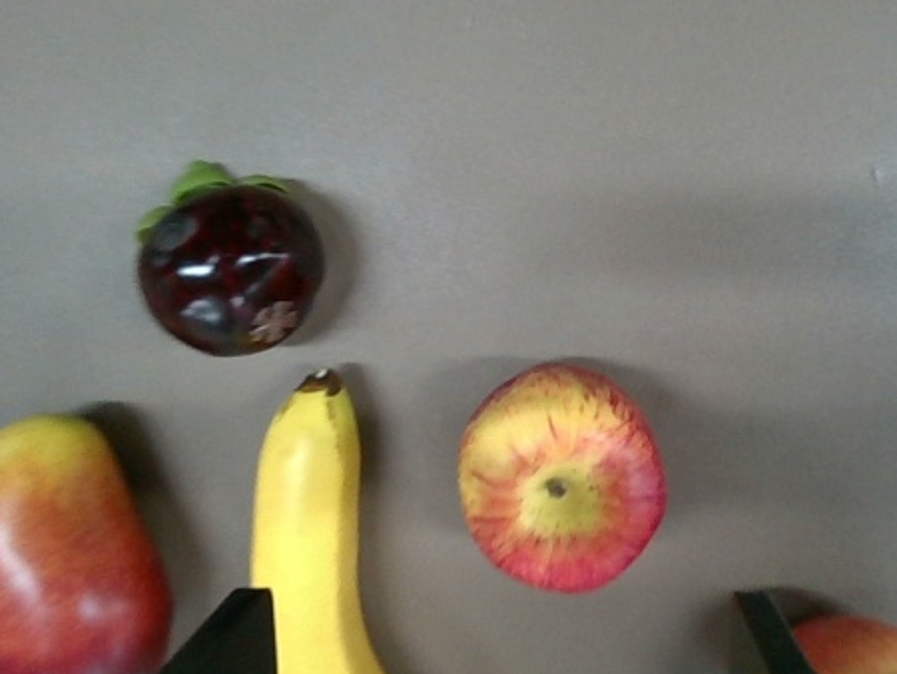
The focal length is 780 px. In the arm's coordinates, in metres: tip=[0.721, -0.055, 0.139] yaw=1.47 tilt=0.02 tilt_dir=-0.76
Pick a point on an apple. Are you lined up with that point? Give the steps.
Apple: at (565, 491)
Spot straight below the gripper: (521, 513)
Offset right in the picture ≈ 0.013 m
Offset up in the picture ≈ 0.006 m
Picture right, in the arm's axes = (cos(yaw), sin(yaw)) = (cos(1.47), sin(1.47)) = (0.101, 0.995)
Picture up, in the arm's axes = (-sin(yaw), cos(yaw)) = (-0.995, 0.101)
Move = offset right * picture right + offset up * picture up = 0.013 * (0.101, 0.995) + 0.006 * (-0.995, 0.101) = (-0.005, 0.014) m
Goal = tip + move = (0.721, -0.055) + (-0.005, 0.014) = (0.716, -0.041) m
Distance to move = sqrt((-0.005)^2 + 0.014^2) = 0.015 m
Lined up (within 0.02 m)? 0.015 < 0.02, so yes
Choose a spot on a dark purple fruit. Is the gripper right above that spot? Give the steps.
Dark purple fruit: at (232, 254)
Spot straight below the gripper: (521, 513)
Offset right in the picture ≈ -0.092 m
Offset up in the picture ≈ 0.083 m
Picture right, in the arm's axes = (cos(yaw), sin(yaw)) = (cos(1.47), sin(1.47)) = (0.101, 0.995)
Picture up, in the arm's axes = (-sin(yaw), cos(yaw)) = (-0.995, 0.101)
Move = offset right * picture right + offset up * picture up = -0.092 * (0.101, 0.995) + 0.083 * (-0.995, 0.101) = (-0.092, -0.083) m
Goal = tip + move = (0.721, -0.055) + (-0.092, -0.083) = (0.629, -0.138) m
Distance to move = sqrt((-0.092)^2 + (-0.083)^2) = 0.124 m
Lined up (within 0.02 m)? 0.124 >= 0.02, so no
